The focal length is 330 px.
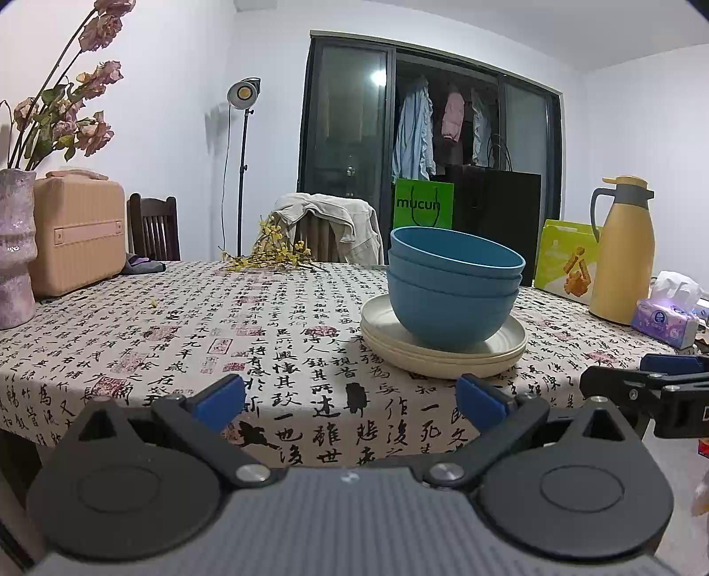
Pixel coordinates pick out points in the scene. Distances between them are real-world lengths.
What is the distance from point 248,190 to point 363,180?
0.880 m

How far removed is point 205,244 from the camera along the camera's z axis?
207.1 cm

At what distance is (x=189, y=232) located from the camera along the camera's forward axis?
173.7 centimetres

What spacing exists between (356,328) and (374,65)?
2573 mm

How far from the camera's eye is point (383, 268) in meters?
1.015

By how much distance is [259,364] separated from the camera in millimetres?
334

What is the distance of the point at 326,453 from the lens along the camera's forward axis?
0.268 meters

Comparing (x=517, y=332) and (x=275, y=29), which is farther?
(x=275, y=29)

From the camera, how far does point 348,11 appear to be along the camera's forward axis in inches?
77.24

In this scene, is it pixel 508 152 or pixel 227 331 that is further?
pixel 508 152

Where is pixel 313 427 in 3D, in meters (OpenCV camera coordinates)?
(-0.032, 0.113, 0.265)

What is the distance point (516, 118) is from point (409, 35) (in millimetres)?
1241

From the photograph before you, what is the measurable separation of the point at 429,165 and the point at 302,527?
3228mm

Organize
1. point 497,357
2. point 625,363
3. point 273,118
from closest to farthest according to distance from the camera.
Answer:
point 497,357, point 625,363, point 273,118

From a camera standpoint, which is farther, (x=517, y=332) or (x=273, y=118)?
(x=273, y=118)

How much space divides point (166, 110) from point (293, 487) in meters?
1.658

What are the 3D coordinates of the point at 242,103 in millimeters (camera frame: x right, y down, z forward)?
(-676, -1191, 1731)

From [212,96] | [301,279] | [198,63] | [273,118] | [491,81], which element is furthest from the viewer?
[491,81]

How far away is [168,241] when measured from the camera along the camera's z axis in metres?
1.328

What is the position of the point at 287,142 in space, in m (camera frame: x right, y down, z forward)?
(-0.448, -1.075, 2.129)

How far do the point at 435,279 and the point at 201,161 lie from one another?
201.9 centimetres

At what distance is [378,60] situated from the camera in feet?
7.192

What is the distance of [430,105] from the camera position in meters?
2.817
